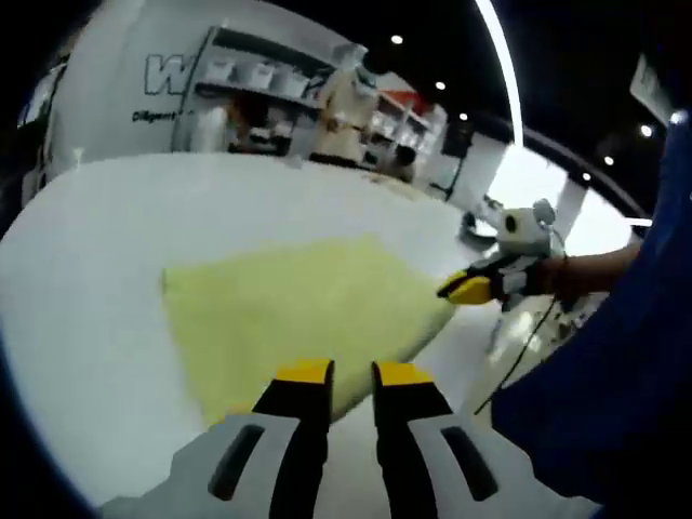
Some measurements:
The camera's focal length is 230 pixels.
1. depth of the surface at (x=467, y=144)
Estimated at 1639 mm.
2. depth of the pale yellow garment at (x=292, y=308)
Estimated at 240 mm.
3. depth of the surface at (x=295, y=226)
Estimated at 426 mm.
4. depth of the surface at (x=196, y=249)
Estimated at 266 mm.
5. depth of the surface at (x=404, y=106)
Estimated at 3046 mm.
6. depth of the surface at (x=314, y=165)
Estimated at 1154 mm.
